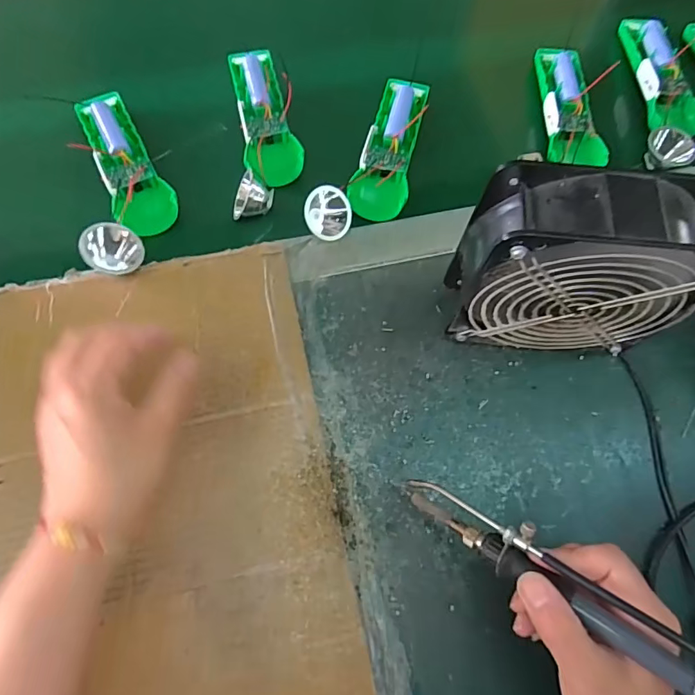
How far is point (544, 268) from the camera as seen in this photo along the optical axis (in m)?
0.265

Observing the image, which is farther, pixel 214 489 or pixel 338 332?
pixel 338 332

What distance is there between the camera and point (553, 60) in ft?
1.463

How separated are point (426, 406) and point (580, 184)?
18.2 centimetres

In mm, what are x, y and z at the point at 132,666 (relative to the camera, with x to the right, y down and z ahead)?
(-129, 191, 285)

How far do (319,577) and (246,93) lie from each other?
1.327ft

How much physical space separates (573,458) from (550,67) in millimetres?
360

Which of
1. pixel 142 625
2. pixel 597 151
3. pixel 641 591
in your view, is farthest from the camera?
pixel 597 151

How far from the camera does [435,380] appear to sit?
1.219ft

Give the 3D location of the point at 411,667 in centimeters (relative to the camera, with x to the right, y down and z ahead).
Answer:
(4.1, 20.4, 30.4)

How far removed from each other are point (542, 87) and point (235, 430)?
42.1 cm

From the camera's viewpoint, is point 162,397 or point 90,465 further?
point 162,397

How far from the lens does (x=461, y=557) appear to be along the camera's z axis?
0.327 m

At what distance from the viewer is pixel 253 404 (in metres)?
0.357

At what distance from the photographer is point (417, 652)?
0.307 m

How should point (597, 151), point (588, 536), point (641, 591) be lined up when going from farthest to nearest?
point (597, 151) → point (588, 536) → point (641, 591)

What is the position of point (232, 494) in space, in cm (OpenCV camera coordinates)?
(-8.1, 10.3, 33.4)

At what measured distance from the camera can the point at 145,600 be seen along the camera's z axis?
30.3cm

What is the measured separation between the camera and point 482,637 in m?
0.309

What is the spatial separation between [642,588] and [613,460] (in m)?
0.123

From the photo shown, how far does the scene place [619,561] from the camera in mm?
255

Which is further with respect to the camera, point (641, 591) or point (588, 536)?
point (588, 536)

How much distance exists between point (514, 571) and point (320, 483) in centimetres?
13.6
